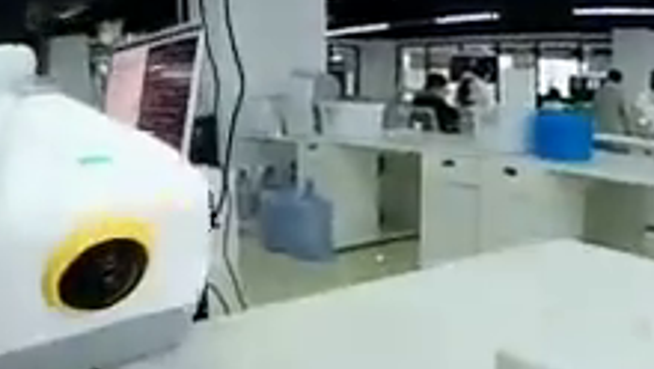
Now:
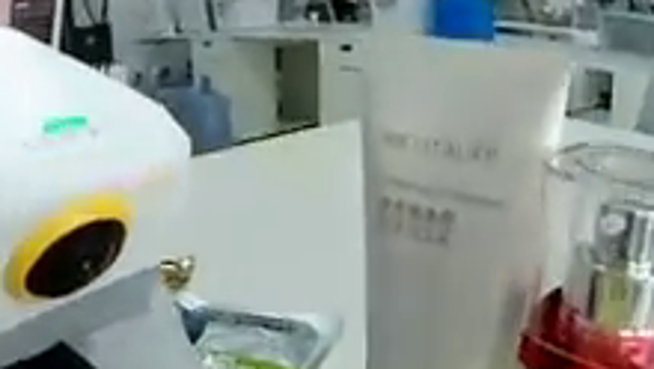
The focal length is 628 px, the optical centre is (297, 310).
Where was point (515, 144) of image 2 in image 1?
out of view
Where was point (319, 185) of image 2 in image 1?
[425, 339]
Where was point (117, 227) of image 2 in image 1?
moved
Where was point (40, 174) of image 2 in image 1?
moved
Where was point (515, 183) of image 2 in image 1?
out of view
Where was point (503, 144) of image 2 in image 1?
out of view
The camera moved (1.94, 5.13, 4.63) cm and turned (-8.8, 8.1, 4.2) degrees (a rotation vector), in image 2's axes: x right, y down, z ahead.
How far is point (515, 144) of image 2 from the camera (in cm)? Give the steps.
Same point in image 1: out of view, so can't triangulate
Depth: about 13.5 cm
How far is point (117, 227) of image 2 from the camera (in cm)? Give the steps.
Same point in image 1: it moved, so can't triangulate
Depth: about 11.3 cm
